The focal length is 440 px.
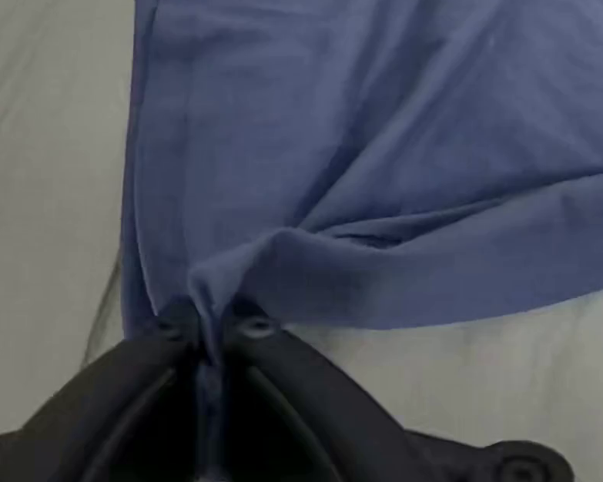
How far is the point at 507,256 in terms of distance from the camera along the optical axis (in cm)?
17.6

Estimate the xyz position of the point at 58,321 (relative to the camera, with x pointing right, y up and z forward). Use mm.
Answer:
(-82, -32, 137)

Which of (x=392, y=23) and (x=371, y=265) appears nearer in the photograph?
(x=371, y=265)

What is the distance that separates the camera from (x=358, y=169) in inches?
6.93

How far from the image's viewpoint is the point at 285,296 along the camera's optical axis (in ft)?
0.487

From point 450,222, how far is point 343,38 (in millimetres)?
104

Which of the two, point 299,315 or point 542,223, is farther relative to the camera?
point 542,223

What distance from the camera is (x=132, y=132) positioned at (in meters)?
0.165

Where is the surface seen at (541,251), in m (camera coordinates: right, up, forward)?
(0.106, -0.010, 0.181)

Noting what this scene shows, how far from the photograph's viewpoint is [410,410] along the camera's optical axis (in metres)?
0.158

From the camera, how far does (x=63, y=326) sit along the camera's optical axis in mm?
137

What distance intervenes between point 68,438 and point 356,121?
0.165 meters

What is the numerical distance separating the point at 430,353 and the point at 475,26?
0.176m

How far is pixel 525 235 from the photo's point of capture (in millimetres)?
179

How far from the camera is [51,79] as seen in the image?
16.6cm

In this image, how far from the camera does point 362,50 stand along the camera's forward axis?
0.666 feet

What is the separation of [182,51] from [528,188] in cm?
17.5

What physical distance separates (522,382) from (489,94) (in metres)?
0.137

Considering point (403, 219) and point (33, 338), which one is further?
point (403, 219)

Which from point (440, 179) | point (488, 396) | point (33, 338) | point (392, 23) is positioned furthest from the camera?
point (392, 23)

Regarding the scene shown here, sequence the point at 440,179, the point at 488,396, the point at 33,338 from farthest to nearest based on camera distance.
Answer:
the point at 440,179 → the point at 488,396 → the point at 33,338

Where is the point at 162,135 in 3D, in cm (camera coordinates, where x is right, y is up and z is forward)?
(-5.6, 4.2, 16.7)
